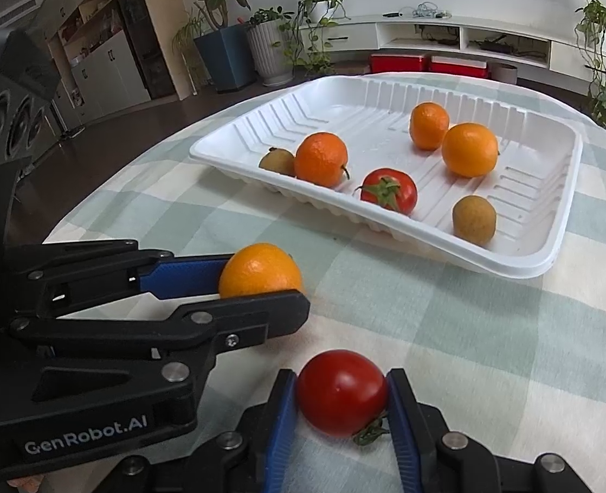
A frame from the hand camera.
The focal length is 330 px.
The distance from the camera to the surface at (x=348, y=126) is 30.1 cm.
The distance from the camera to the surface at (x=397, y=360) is 12.6 cm.
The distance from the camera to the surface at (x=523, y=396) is 9.9 cm.
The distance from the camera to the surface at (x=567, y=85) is 139.0 cm.
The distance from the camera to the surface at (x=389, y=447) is 10.3 cm.
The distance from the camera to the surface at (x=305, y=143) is 21.0 cm.
